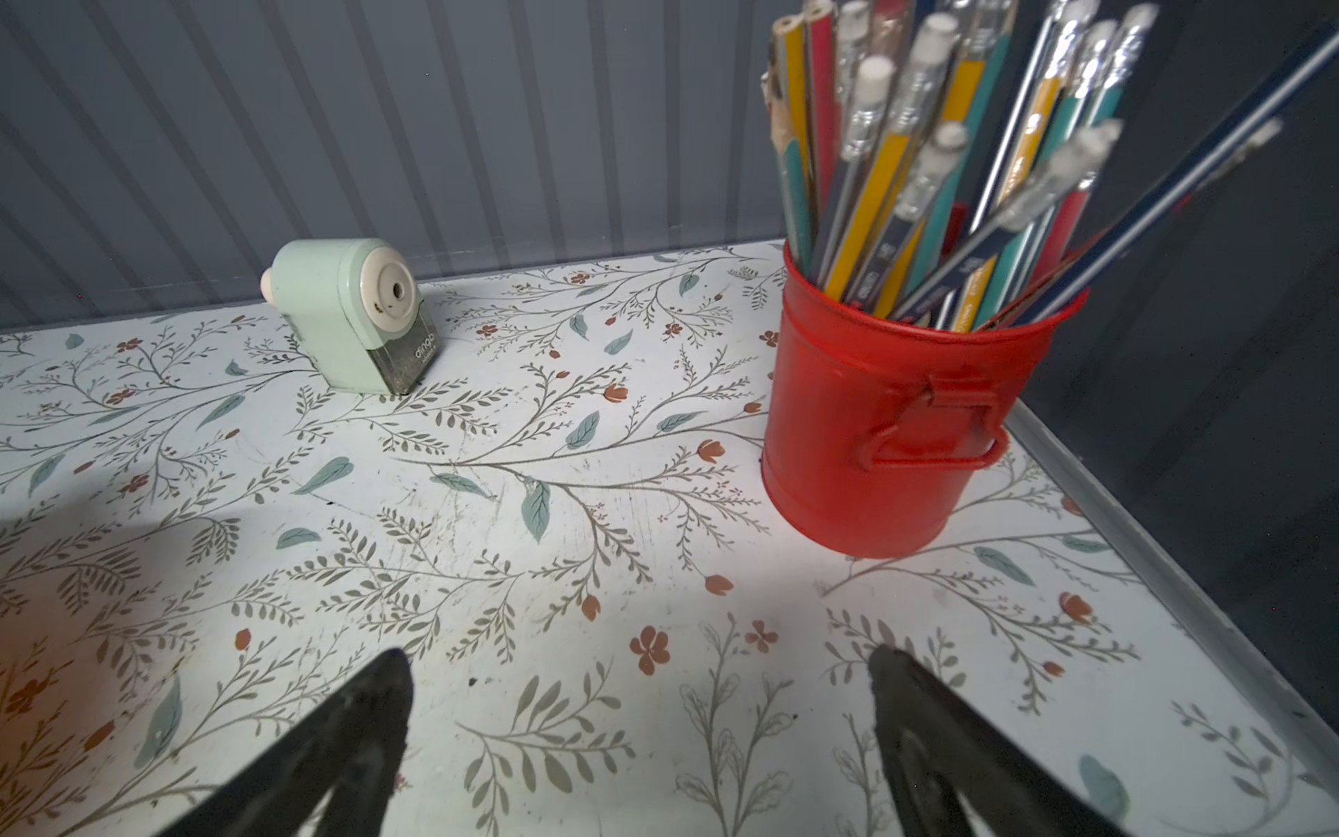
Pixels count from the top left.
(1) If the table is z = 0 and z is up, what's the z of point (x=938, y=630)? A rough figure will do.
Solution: 0mm
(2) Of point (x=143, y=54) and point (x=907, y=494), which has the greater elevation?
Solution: point (x=143, y=54)
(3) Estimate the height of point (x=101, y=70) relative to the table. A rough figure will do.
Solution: 156mm
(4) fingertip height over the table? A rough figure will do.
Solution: 97mm
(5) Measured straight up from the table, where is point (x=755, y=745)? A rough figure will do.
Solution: 0mm
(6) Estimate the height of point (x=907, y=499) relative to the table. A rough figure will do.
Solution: 44mm
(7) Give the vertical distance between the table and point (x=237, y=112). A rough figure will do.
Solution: 125mm
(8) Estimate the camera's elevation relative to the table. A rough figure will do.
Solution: 199mm
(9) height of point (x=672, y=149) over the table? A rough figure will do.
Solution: 74mm
